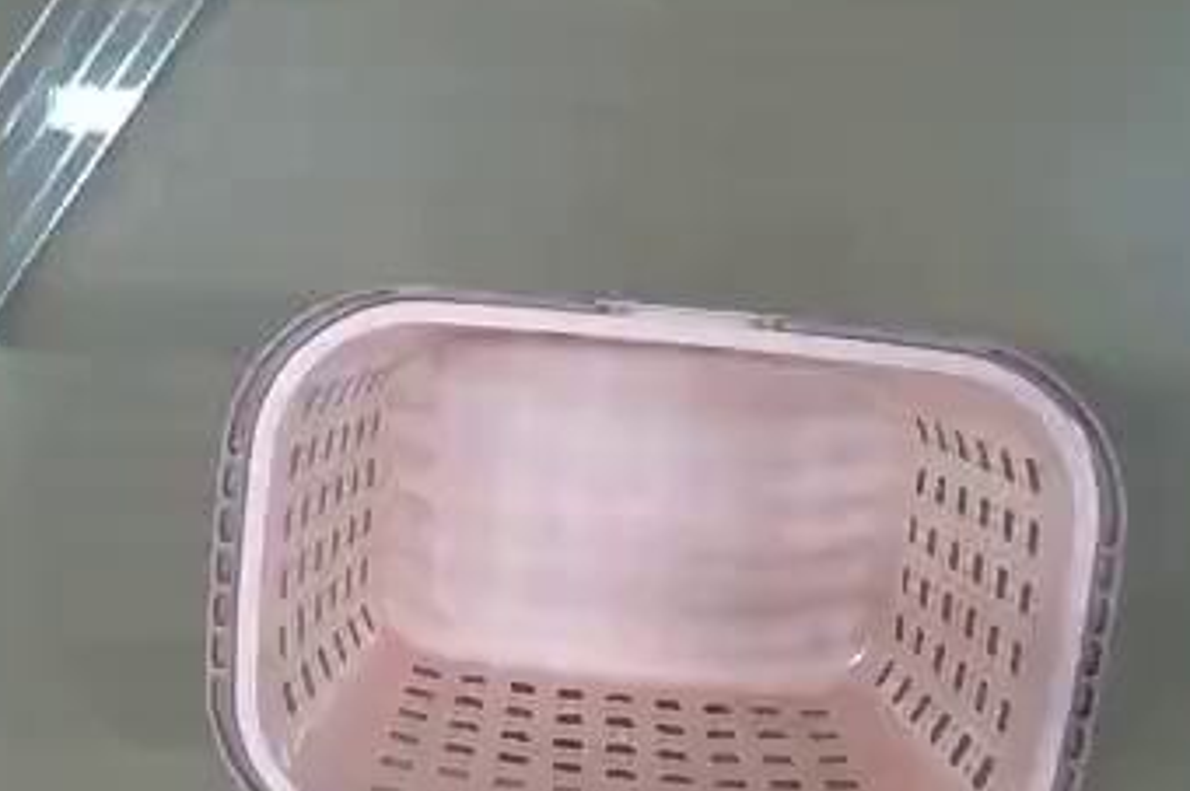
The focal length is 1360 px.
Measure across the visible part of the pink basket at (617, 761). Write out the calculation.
Real size ≈ 30.1 cm
Opposite edges: (213, 550), (1105, 639)
Size in pixels = sqrt((1105 - 213)^2 + (639 - 550)^2) = 896 px
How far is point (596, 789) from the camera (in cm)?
53.3
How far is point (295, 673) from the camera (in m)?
0.512
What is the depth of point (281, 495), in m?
0.475
